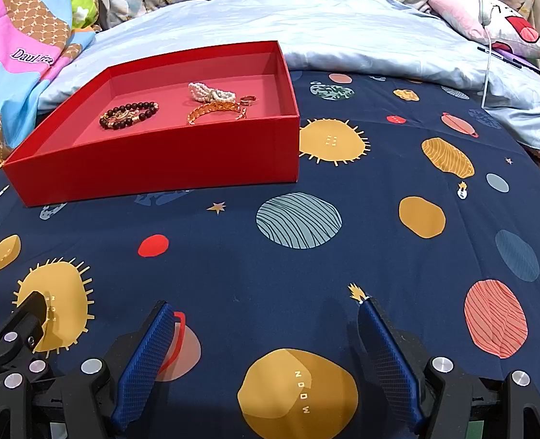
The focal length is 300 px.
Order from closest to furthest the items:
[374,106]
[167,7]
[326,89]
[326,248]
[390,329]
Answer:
1. [390,329]
2. [326,248]
3. [374,106]
4. [326,89]
5. [167,7]

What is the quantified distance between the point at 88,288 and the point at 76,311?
0.055 ft

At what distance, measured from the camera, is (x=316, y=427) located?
0.324ft

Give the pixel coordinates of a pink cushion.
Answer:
(492, 20)

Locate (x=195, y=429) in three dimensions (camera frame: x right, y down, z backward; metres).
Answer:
(-0.031, 0.087, -0.099)

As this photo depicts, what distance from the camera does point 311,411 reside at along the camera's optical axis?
104 millimetres

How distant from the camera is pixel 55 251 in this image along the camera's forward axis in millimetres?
170

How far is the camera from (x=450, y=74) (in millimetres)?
351

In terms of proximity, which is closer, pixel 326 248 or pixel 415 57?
pixel 326 248

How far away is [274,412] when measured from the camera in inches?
4.11

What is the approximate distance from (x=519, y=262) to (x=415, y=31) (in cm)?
70.5

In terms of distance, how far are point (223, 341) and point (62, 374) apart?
0.091 meters

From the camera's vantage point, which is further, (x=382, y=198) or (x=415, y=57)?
(x=415, y=57)

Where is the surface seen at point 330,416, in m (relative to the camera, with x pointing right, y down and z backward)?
(0.025, 0.080, -0.102)

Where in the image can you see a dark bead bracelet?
[128,114]

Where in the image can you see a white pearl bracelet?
(207,90)

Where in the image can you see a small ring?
(249,99)

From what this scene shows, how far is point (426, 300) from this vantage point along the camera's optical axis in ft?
0.445

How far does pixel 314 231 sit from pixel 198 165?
84mm

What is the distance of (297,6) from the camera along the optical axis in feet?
2.408

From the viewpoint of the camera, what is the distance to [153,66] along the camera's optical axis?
0.345 metres

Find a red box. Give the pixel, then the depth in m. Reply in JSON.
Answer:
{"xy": [153, 167], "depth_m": 0.186}

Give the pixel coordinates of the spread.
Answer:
[178,333]
